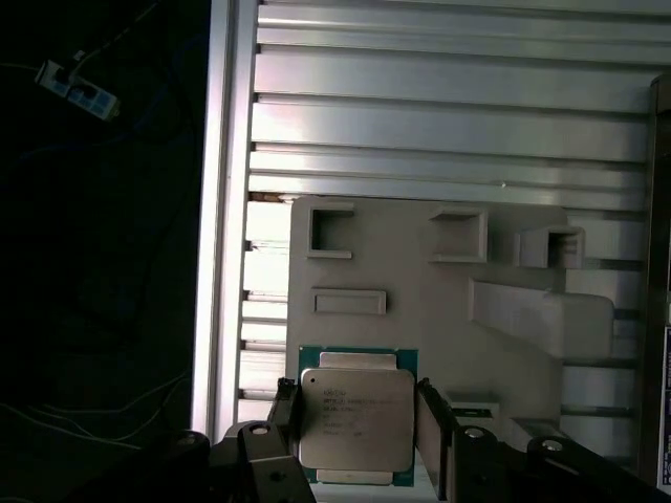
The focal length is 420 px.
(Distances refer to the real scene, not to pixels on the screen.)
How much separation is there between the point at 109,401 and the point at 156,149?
73.4 centimetres

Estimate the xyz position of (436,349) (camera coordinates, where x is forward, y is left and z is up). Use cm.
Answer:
(32.4, -8.1, -7.0)

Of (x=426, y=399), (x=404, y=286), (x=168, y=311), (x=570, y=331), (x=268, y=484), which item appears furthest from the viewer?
(x=168, y=311)

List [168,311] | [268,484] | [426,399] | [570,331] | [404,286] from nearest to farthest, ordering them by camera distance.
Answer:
1. [268,484]
2. [426,399]
3. [570,331]
4. [404,286]
5. [168,311]

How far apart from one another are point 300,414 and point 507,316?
15.8 centimetres

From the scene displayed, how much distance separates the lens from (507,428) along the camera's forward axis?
0.32 m

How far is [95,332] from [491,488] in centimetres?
130.6

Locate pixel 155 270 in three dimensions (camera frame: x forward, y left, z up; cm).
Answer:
(116.9, 50.2, -3.2)

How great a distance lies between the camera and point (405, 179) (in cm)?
33.1

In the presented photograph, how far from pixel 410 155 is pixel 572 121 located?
0.437 ft

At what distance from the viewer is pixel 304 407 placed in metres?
0.15

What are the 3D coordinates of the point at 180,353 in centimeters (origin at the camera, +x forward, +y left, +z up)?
(116.9, 43.1, -26.6)

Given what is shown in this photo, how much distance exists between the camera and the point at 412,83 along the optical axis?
0.33 m

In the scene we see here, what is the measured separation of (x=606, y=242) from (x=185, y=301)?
3.485ft

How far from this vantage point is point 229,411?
33.1cm

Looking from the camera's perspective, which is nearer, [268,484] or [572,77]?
[268,484]

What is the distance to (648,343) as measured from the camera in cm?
31.1

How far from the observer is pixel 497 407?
300mm

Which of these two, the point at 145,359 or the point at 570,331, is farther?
the point at 145,359

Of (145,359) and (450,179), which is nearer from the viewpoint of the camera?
(450,179)

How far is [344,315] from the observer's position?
0.32 m

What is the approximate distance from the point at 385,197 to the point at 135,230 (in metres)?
1.03

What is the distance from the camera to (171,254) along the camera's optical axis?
117.0cm
